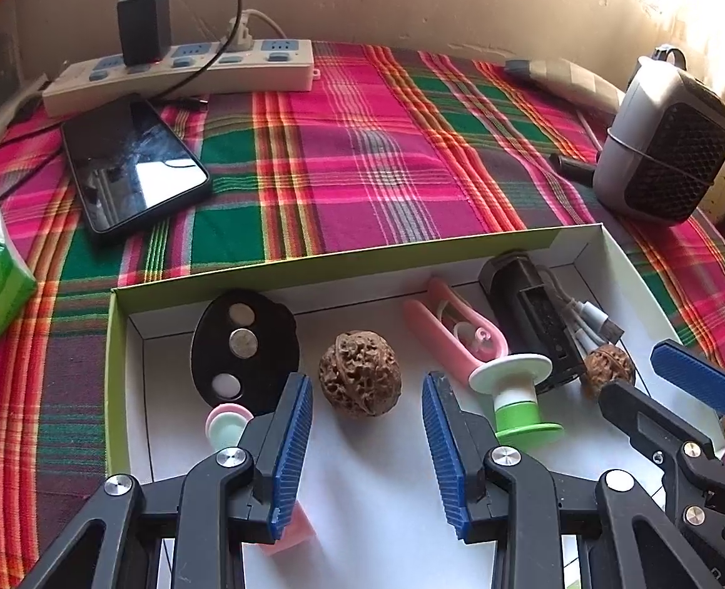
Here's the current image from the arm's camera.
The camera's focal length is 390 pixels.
(1) What's the depth of the surface at column 537, row 182 in this frame?
Solution: Roughly 0.261 metres.
(2) quick check: the surface at column 129, row 179 or the surface at column 226, row 117 closer to cam?
Solution: The surface at column 129, row 179 is closer to the camera.
(3) Any idea how far the surface at column 276, row 363 is from the surface at column 647, row 85?
Solution: Roughly 0.286 metres in a straight line.
